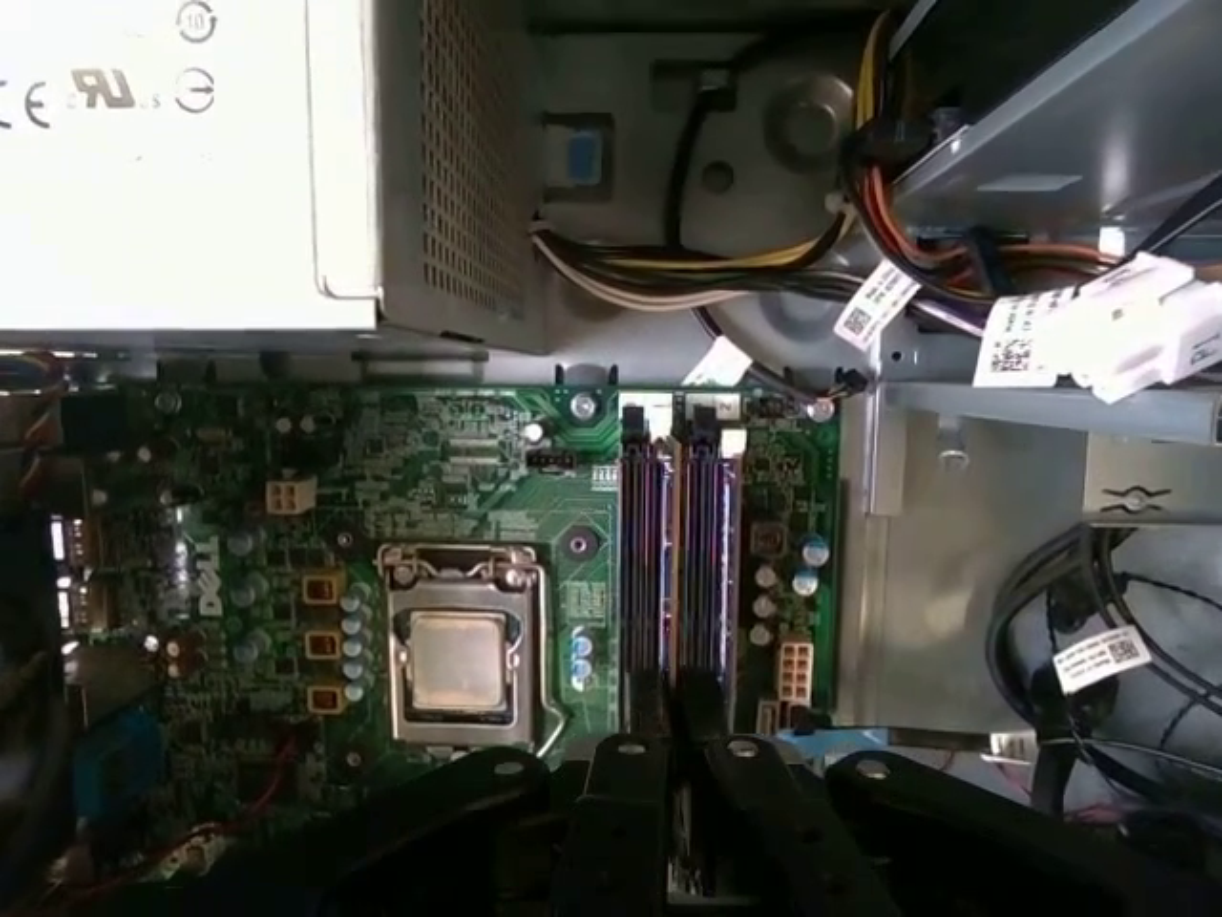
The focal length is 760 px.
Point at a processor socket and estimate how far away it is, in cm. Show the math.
Pixel: (468, 616)
Opposite edges: (389, 647), (544, 644)
Size in pixels = sqrt((544 - 389)^2 + (647 - 644)^2) = 155 px
Real size ≈ 4.9 cm
Depth = focal length * real size / size in pixels = 760 * 4.9 / 155 = 24.0 cm
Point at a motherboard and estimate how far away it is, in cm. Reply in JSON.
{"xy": [340, 587], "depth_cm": 24.0}
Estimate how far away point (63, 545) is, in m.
0.24
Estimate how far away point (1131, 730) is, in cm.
25.0
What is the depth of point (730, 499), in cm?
21.2
